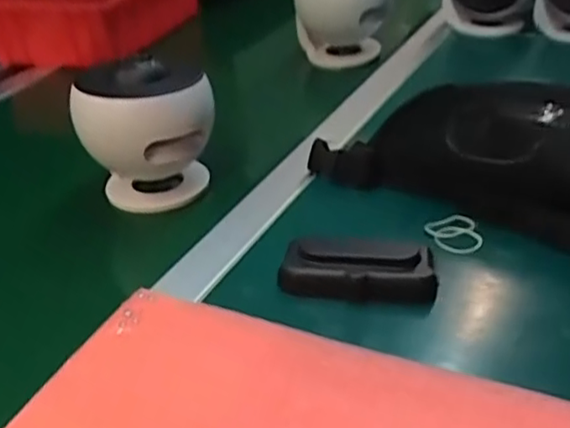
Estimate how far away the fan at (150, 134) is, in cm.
57.5
